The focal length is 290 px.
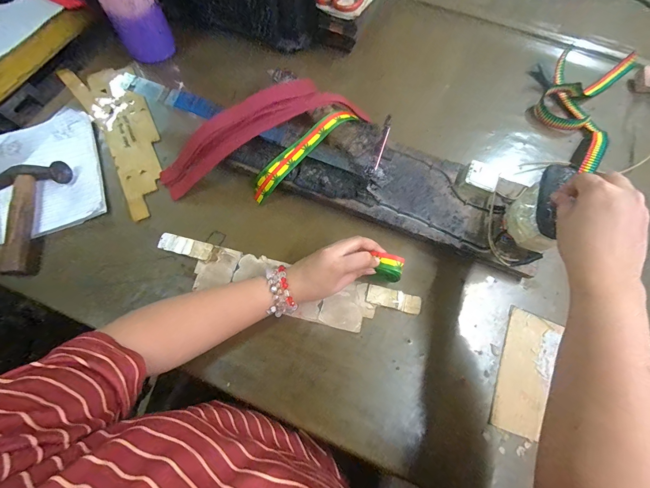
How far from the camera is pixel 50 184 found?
46.0cm

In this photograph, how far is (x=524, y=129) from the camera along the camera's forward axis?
53.2 cm

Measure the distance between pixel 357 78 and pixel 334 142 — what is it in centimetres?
23.9

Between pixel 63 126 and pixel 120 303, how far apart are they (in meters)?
0.329

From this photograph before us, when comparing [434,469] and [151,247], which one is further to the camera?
[151,247]

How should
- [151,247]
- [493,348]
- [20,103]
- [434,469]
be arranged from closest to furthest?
[434,469] < [493,348] < [151,247] < [20,103]

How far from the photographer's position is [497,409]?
1.248ft

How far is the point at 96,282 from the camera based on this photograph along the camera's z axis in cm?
42.9

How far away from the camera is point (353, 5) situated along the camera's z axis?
53.7 cm

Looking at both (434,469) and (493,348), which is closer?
(434,469)

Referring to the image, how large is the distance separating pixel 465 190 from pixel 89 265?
0.585 m

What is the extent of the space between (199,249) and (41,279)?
0.732 ft

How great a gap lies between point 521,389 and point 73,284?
64.6 centimetres

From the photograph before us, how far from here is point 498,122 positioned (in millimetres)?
542

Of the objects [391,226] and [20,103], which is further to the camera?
[20,103]

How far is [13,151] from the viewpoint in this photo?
1.516ft

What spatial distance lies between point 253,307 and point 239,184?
209 millimetres

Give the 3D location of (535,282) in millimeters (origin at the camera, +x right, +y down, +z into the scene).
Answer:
(316, 57, 436)

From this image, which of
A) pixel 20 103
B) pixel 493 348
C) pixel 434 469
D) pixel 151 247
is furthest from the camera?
pixel 20 103

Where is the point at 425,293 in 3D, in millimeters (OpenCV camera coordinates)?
(148, 72, 427)

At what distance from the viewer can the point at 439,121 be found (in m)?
0.553

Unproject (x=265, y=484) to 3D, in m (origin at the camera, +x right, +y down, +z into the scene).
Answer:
(-0.050, 0.200, 0.242)

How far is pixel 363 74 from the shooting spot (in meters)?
0.583
